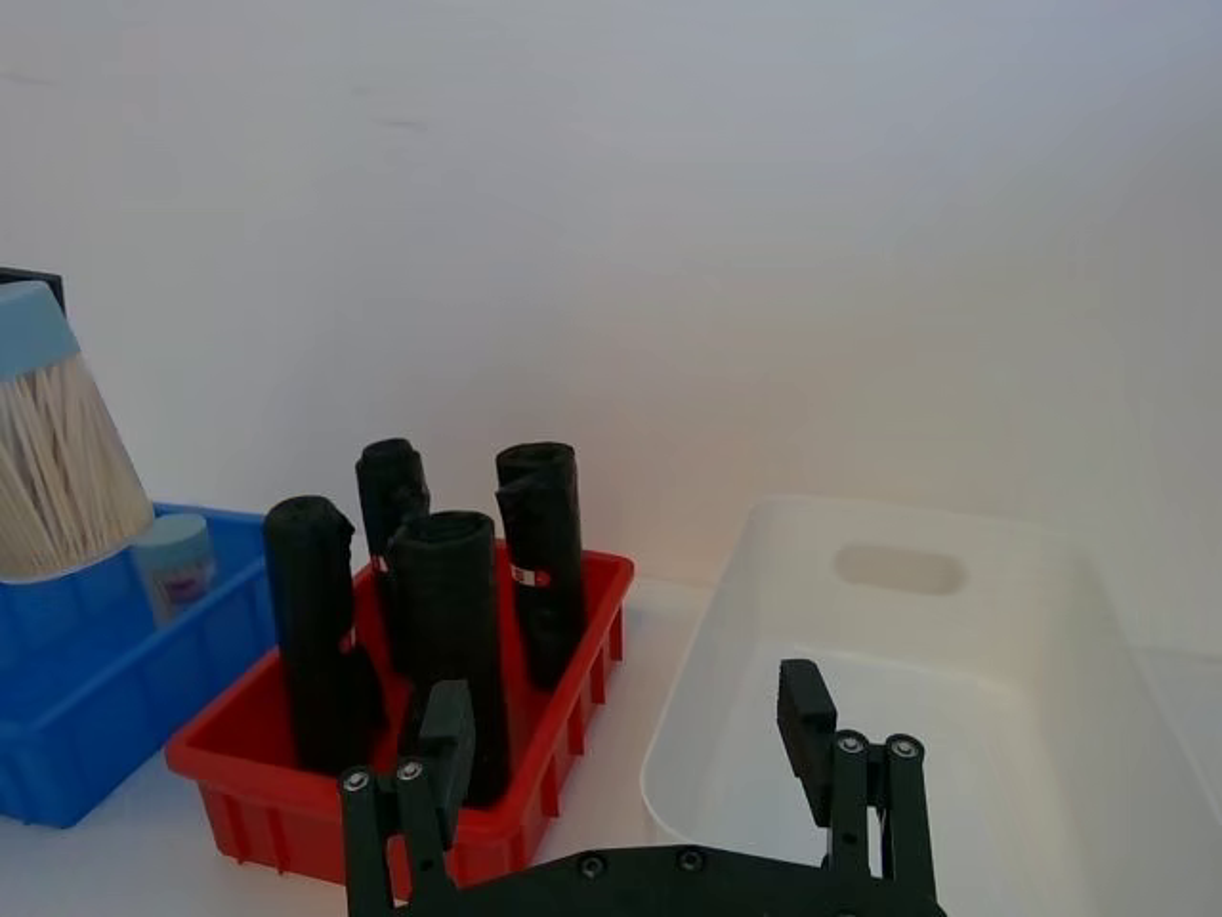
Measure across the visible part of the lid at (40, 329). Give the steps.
True span ≈ 2.5 cm
Opposite edges: (40, 281), (40, 367)
Span in pixels = 367 - 281 = 86 px
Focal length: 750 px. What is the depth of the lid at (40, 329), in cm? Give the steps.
Distance = focal length · true span / span in pixels = 750 · 2.5 / 86 = 21.8 cm
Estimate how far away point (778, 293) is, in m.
0.512
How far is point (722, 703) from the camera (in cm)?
43.9
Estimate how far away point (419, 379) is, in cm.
61.8
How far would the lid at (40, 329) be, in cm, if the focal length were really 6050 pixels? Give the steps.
Distance = focal length · true span / span in pixels = 6050 · 2.5 / 86 = 175.9 cm
